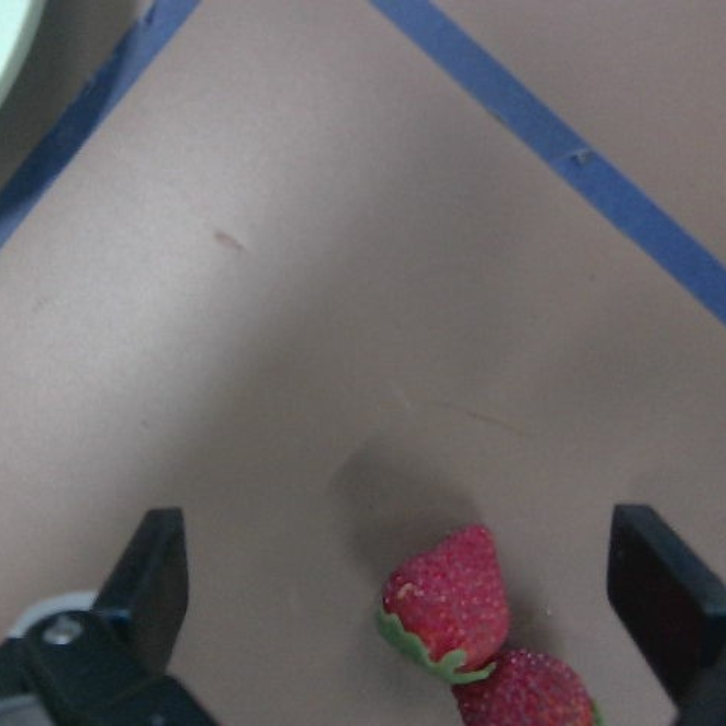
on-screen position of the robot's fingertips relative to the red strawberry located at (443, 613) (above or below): Above.
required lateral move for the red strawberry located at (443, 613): Right.
